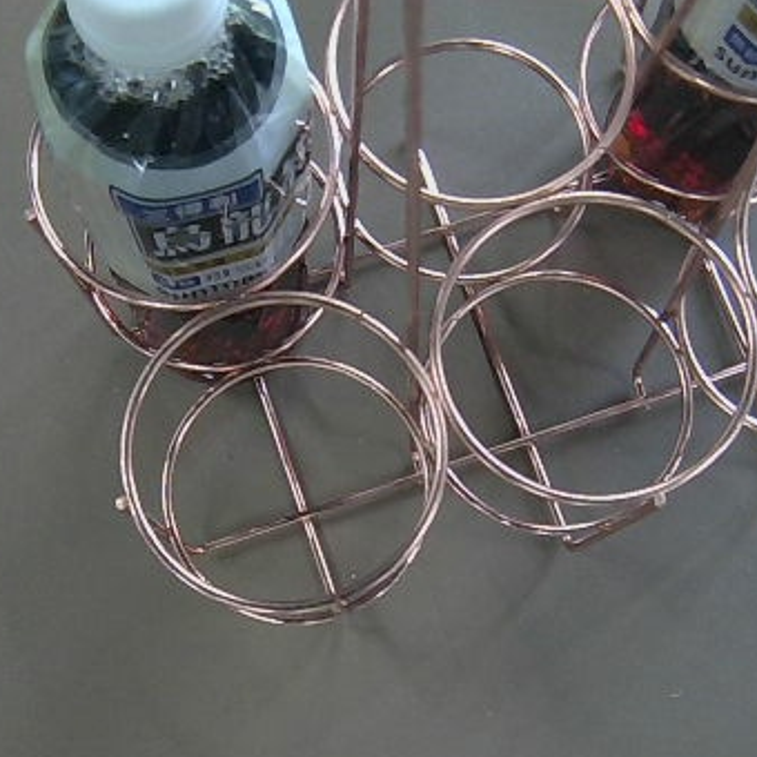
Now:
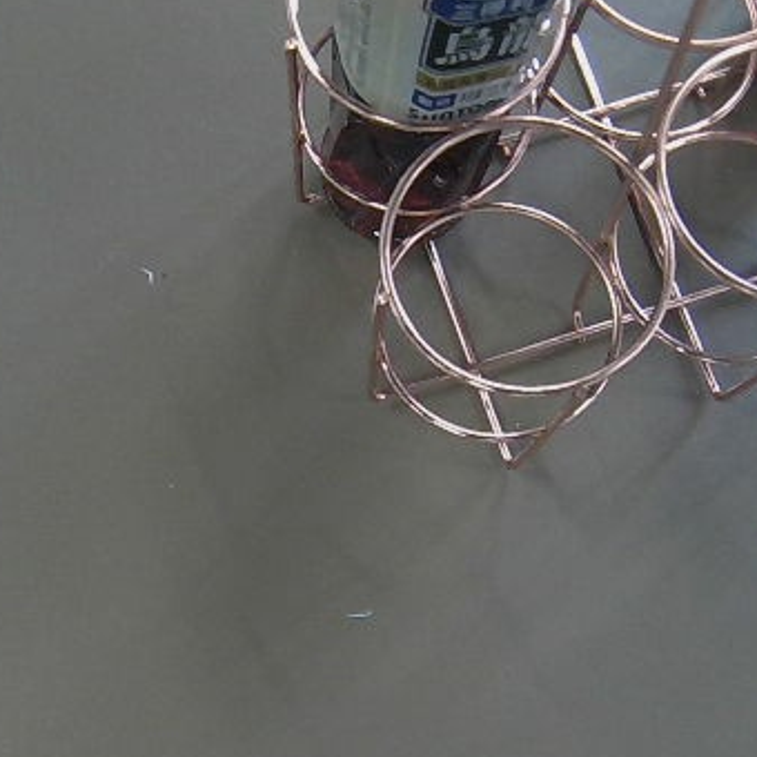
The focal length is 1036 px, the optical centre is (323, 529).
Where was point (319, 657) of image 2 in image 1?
out of view
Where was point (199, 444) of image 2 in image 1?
[10, 601]
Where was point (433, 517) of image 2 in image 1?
[259, 679]
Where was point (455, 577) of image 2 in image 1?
[282, 745]
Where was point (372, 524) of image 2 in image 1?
[194, 687]
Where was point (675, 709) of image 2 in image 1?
out of view
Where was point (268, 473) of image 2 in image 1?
[83, 632]
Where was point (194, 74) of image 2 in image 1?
[13, 197]
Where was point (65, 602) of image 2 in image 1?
out of view
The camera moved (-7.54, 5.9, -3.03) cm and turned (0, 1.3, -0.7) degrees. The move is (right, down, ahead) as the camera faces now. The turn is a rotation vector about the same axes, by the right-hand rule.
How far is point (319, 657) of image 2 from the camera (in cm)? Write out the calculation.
Match in image 1: out of view, so can't triangulate
Depth by eye ≈ 39.9 cm
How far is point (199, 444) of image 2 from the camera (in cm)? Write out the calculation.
Match in image 1: (10, 601)
Lens distortion: small
Corrected for the turn = (10, 601) rotated by (0, -1.3, 0.7) degrees = (-17, 598)
Parallax in x = -17 − 199 = -216 px
Pixels from centre = -17 − 323 = -340 px
Depth = (focal length × move right − pixels from centre × move ahead) / parallax = (1036 × (-7.54) − (-340) × (-3.03)) / (-216) = (-7811.44 − 1030.2) / (-216) = -8841.64 / (-216) = 40.9 cm
